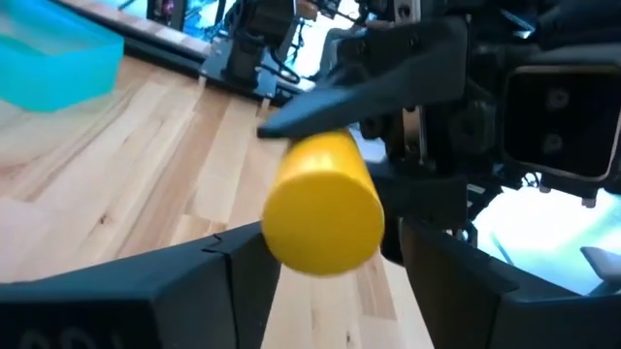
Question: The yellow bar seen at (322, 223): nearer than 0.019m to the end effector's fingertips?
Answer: no

